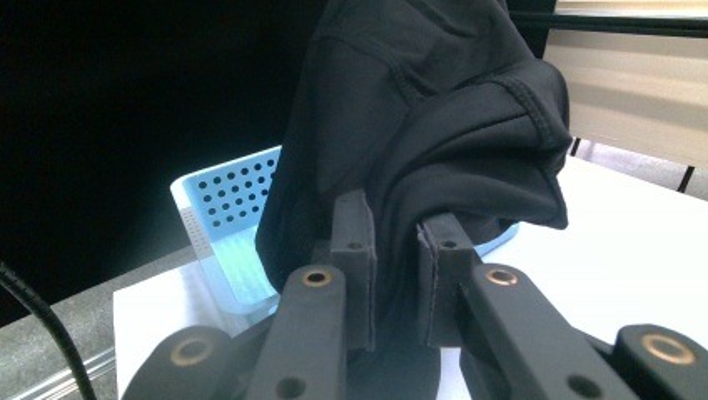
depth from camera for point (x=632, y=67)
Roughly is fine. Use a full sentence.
The distance between the lens and point (x=632, y=67) is 121cm.
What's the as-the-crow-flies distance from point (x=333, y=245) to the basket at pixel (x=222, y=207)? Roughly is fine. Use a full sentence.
The distance of point (x=333, y=245) from the basket at pixel (x=222, y=207) is about 34cm.
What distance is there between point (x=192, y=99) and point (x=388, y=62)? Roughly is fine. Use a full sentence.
A string stretched from point (x=192, y=99) to point (x=388, y=62) would measure 92cm.
